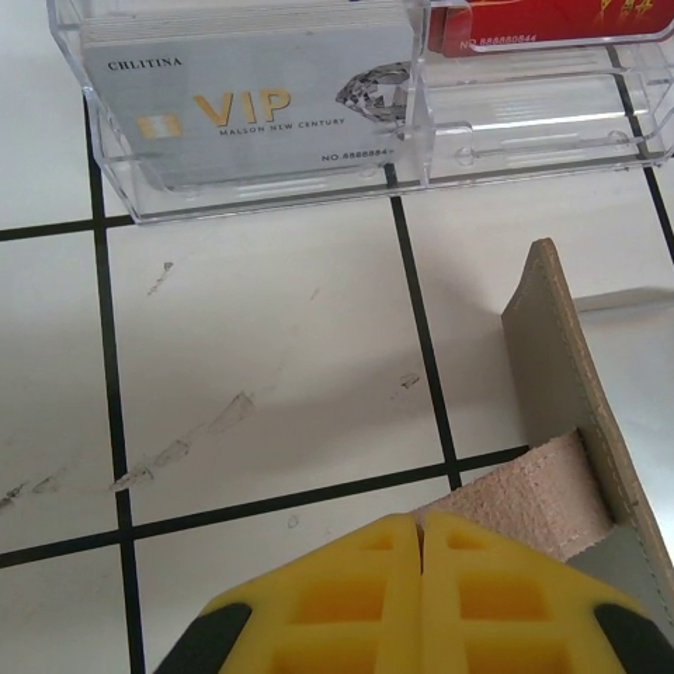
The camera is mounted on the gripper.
**To place a cup beside the red card located at (499, 24) on the side away from the pale VIP card located at (215, 108), should it go right or left of the red card located at (499, 24) in the image?**
right

**In photo terms, if a rope tied to the red card located at (499, 24) is pulled rightwards, does the red card located at (499, 24) move away from the centre or toward the centre?**
away from the centre

**Which border of the frame, left or right, lies furthest from the pale VIP card located at (215, 108)?**
right

